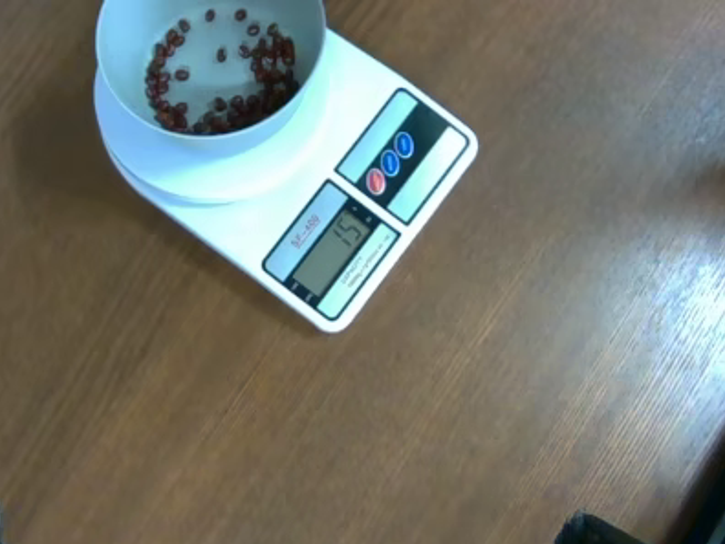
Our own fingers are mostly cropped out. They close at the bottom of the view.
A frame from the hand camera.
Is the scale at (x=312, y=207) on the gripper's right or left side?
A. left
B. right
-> B
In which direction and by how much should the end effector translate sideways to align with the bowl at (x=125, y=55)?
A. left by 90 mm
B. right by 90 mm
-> A
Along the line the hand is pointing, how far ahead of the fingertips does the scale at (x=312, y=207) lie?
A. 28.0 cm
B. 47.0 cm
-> A
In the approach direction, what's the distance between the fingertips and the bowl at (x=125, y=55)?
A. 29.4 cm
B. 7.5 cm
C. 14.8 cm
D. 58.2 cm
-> A
